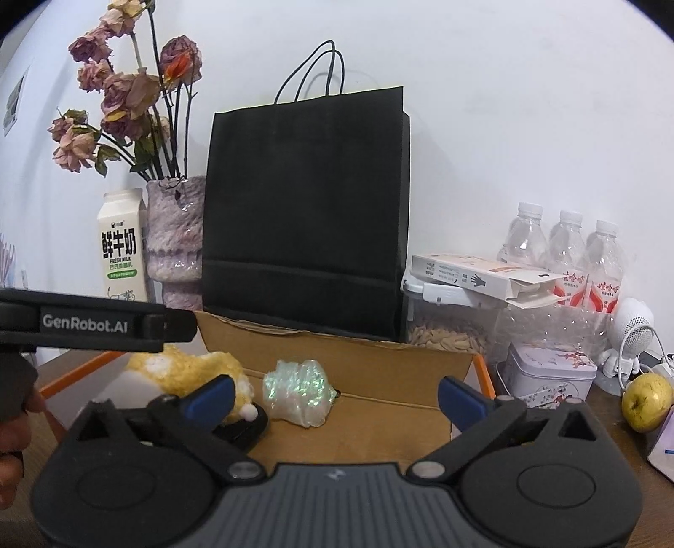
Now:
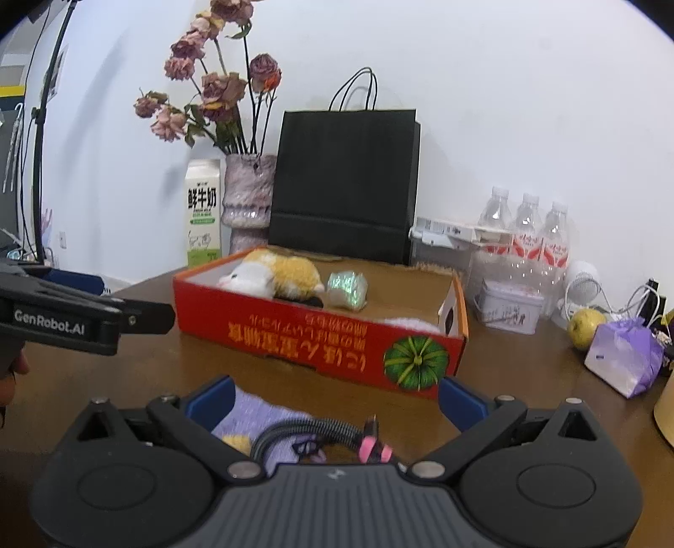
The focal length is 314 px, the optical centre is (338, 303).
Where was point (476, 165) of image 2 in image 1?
[493, 173]
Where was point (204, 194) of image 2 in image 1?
[121, 238]
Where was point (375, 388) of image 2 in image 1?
out of view
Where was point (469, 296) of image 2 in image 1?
[492, 365]
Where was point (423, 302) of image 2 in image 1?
[427, 394]
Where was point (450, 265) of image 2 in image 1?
[464, 326]
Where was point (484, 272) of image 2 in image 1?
[512, 331]
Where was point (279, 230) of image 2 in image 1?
[214, 285]
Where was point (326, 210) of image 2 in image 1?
[274, 254]
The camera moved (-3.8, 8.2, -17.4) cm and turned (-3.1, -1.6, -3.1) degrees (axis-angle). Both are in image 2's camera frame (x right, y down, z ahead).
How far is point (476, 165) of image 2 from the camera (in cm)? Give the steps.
In image 1: (493, 173)
Lens distortion: too large to triangulate
Depth ≈ 50.8 cm
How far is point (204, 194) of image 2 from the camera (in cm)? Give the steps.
In image 1: (121, 238)
Lens distortion: too large to triangulate
Depth ≈ 54.6 cm
